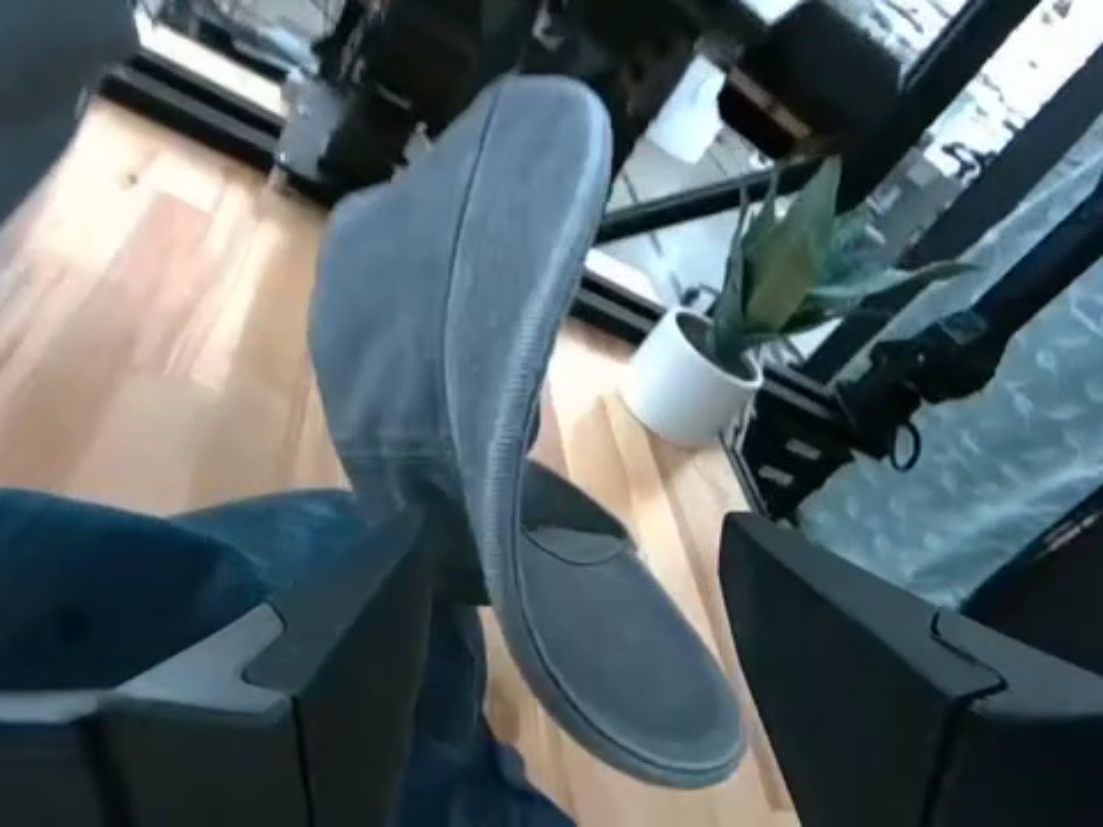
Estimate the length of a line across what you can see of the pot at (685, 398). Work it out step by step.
Actual span ≈ 9.4 cm
Edge pixels: (644, 344), (729, 422)
Apparent span = √((729 - 644)² + (422 - 344)²) = 115 px
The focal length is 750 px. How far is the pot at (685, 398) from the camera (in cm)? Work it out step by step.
Depth = focal length · actual span / apparent span = 750 · 9.4 / 115 = 61.3 cm
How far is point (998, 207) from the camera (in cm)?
239.4
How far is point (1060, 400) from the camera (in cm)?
198.5
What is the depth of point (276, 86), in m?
0.70
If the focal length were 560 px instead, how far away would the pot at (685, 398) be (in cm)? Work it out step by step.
Depth = focal length · actual span / apparent span = 560 · 9.4 / 115 = 45.8 cm
